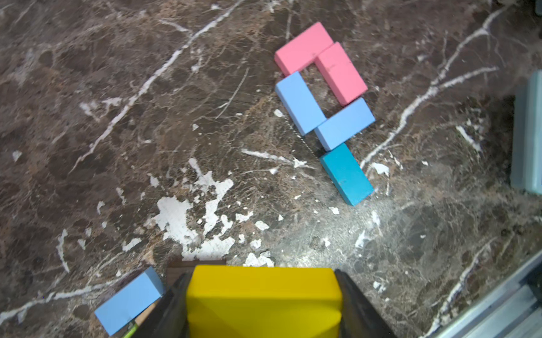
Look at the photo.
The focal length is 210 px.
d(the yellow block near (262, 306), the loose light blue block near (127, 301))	206 millimetres
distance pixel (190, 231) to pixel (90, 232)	106 millimetres
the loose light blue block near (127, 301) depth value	210 millimetres
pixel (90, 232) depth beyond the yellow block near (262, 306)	142 millimetres
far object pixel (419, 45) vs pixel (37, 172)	pixel (419, 45)
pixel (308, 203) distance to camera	246 millimetres
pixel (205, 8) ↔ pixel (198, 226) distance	234 millimetres
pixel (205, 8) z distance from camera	240 millimetres
